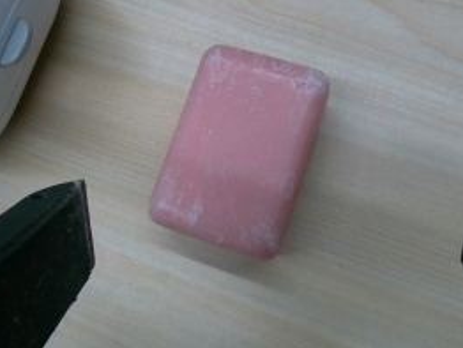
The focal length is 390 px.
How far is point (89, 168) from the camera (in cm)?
18.2
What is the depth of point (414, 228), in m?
0.159
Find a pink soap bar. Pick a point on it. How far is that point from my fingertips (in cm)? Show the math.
Where the fingertips would meet: at (273, 191), depth ~ 11.2 cm
Pink soap bar: at (237, 158), depth ~ 14.3 cm
Ahead = object depth - fingertip depth = 14.3 - 11.2 = 3.1 cm
Right of the fingertips ~ -1.1 cm
Down from the fingertips ~ -1.1 cm
Straight-line distance = sqrt(ahead**2 + right**2 + down**2) = sqrt(3.1**2 + (-1.1)**2 + (-1.1)**2) = 3.5 cm
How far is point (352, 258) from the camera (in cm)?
16.0
